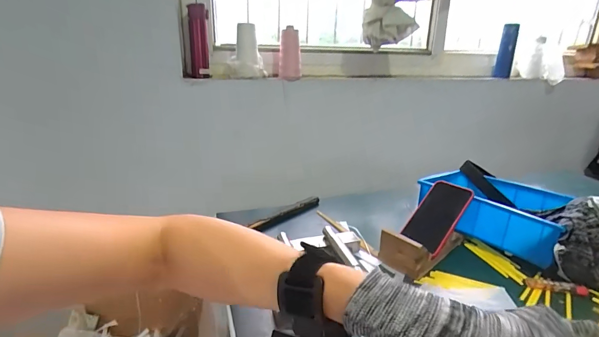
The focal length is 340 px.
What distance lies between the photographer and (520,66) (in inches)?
55.57

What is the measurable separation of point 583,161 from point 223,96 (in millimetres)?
1715

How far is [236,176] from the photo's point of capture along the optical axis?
1.818 m

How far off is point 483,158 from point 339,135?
743 mm

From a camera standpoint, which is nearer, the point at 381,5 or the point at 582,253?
the point at 582,253

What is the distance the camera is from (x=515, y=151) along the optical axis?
165.7cm

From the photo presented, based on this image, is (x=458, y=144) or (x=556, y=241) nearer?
(x=556, y=241)

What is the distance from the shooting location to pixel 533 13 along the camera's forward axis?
1.519 meters

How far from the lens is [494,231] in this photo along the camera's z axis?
65.2 centimetres

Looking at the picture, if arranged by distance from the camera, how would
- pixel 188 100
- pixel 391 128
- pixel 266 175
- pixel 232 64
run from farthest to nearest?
pixel 266 175
pixel 391 128
pixel 188 100
pixel 232 64

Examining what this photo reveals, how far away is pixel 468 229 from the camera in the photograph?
684 mm

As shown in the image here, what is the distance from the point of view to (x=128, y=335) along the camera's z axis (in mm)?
1018

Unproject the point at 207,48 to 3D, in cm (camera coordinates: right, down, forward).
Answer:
(-27.1, -35.5, 101.2)

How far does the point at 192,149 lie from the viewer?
1.653 metres

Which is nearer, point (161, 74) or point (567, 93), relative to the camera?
point (161, 74)

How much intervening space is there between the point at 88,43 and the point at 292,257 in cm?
127.4

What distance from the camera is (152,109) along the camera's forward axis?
1396mm

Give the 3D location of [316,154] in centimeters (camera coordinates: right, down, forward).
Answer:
(8.4, -6.9, 167.2)

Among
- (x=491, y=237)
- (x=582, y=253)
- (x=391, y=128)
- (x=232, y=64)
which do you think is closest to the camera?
(x=582, y=253)

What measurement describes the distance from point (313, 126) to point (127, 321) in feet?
3.287

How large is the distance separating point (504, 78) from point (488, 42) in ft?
0.675

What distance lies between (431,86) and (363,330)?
135.0 cm

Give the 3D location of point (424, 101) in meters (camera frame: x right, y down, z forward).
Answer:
(0.532, -0.284, 1.456)
